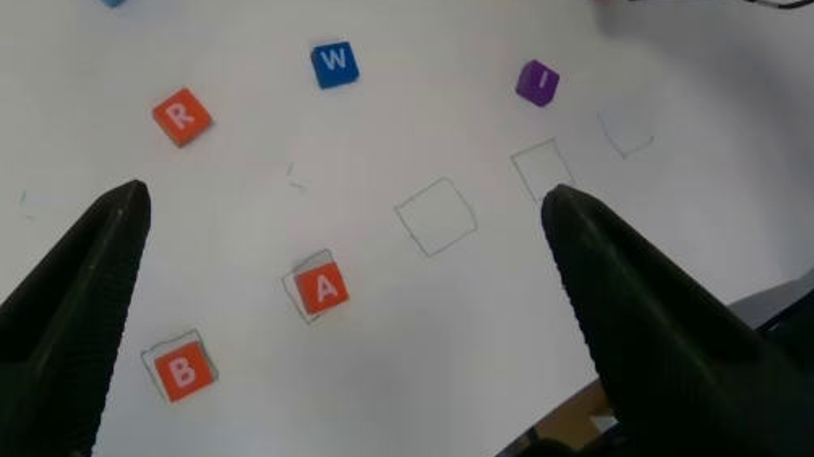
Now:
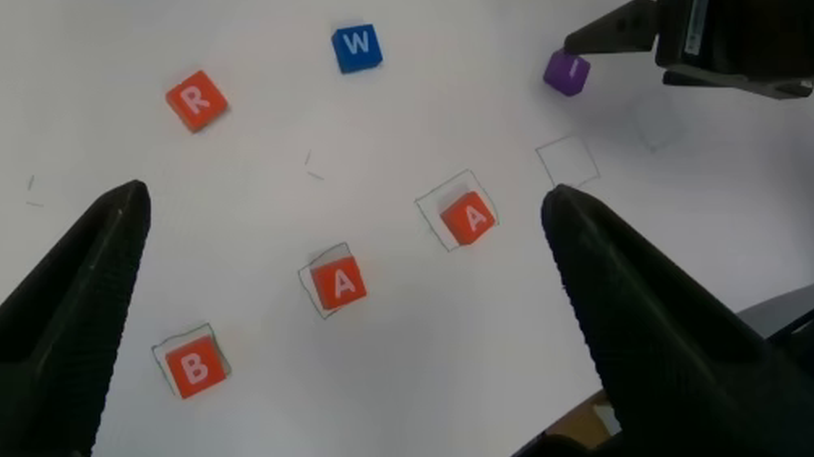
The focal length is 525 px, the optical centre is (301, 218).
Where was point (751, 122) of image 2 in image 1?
[719, 128]
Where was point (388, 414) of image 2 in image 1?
[373, 415]
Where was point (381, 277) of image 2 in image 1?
[363, 282]
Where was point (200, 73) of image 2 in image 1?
[184, 91]
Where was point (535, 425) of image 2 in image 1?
[520, 425]
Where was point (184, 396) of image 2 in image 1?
[172, 399]
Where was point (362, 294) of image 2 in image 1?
[344, 298]
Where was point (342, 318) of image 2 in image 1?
[326, 322]
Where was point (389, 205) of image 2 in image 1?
[370, 212]
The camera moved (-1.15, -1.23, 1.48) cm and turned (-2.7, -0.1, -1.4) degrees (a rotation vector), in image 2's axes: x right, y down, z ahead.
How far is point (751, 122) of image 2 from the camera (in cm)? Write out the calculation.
Same point in image 1: (719, 128)
Lens distortion: small
Without the rotation = (719, 128) rotated by (2.7, 0.1, 1.4) degrees = (727, 113)
Parallax in x = 727 - 751 = -24 px
Pixels from centre = 727 - 301 = 426 px
Depth = (focal length · move right - pixels from centre · move ahead) / parallax = (525 · (-1.15) - 426 · 1.48) / (-24) = (-603.75 - 630.48) / (-24) = -1234.23 / (-24) = 51.4 cm
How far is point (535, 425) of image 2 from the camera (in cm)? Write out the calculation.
Same point in image 1: (520, 425)
Lens distortion: small
Without the rotation = (520, 425) rotated by (2.7, 0.1, 1.4) degrees = (513, 402)
Parallax in y = 402 - 425 = -23 px
Pixels from centre = 402 - 218 = 184 px
Depth = (focal length · move down - pixels from centre · move ahead) / parallax = (525 · (-1.23) - 184 · 1.48) / (-23) = (-645.75 - 272.32) / (-23) = -918.07 / (-23) = 39.9 cm
